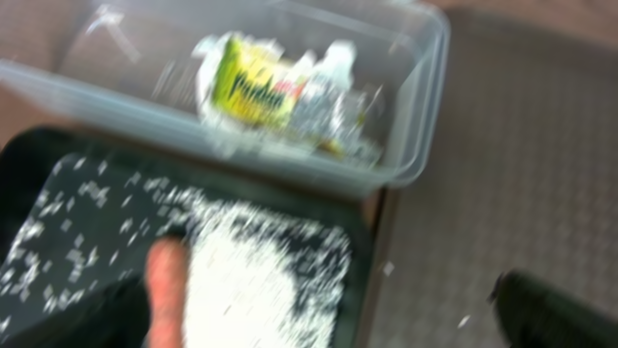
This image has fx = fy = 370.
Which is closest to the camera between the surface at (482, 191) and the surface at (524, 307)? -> the surface at (524, 307)
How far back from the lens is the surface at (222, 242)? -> approximately 28.7 centimeters
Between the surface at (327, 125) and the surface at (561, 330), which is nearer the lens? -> the surface at (561, 330)
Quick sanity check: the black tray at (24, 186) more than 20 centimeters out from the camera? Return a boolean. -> true
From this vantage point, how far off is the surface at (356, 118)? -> approximately 30.1 centimeters
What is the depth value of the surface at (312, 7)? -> approximately 27.3 centimeters
